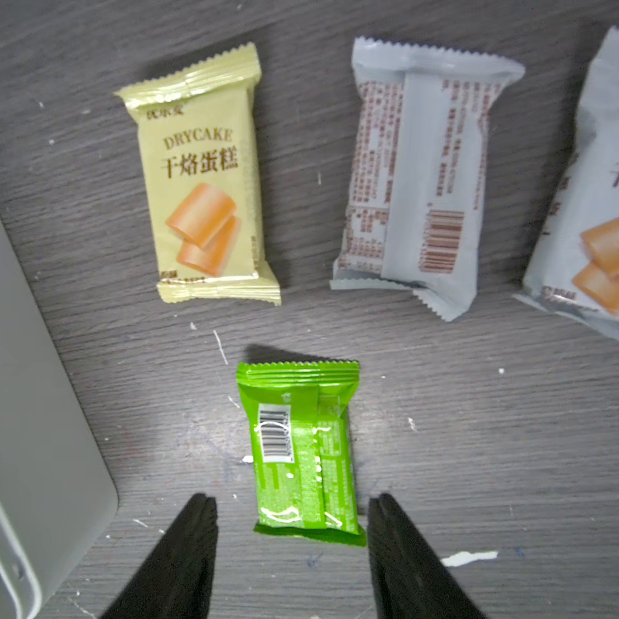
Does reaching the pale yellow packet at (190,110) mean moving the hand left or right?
Left.

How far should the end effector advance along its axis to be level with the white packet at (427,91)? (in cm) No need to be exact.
7 cm.

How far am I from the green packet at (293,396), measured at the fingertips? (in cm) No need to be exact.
6 cm.

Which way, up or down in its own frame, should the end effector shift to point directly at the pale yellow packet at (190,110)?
Up.

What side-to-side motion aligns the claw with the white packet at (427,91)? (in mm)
Right 40 mm.

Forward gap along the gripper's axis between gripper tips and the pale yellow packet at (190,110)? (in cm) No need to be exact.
8 cm.

